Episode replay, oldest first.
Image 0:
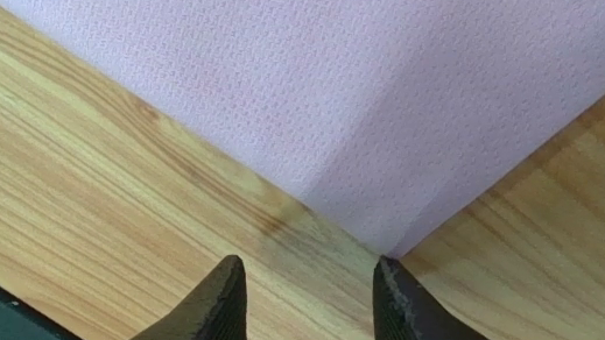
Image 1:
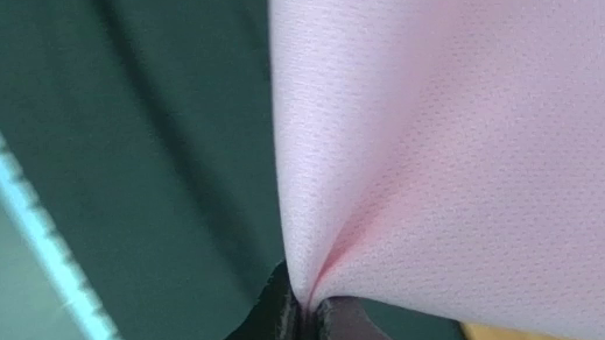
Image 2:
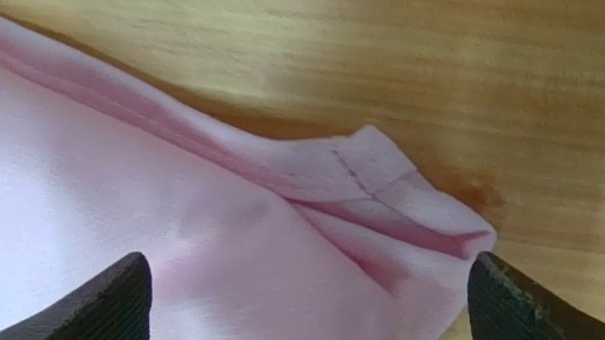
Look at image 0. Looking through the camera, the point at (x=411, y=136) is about 13.3 cm away.
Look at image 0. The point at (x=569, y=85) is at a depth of 12.0 cm.
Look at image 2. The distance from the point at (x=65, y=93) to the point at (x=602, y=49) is 12.2 cm.
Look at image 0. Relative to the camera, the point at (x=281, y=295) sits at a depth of 16.2 cm.
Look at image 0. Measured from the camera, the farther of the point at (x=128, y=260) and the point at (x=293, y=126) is the point at (x=128, y=260).
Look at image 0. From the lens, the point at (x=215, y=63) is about 13.7 cm away.
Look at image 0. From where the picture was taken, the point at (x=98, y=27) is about 14.0 cm away.
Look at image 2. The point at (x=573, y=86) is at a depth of 15.4 cm.
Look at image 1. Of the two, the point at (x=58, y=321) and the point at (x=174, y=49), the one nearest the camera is the point at (x=174, y=49).
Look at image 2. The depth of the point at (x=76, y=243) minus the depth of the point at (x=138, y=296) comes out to 3.3 cm.
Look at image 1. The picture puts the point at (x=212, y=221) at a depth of 24.4 cm.
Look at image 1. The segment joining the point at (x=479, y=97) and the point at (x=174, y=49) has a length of 9.6 cm.
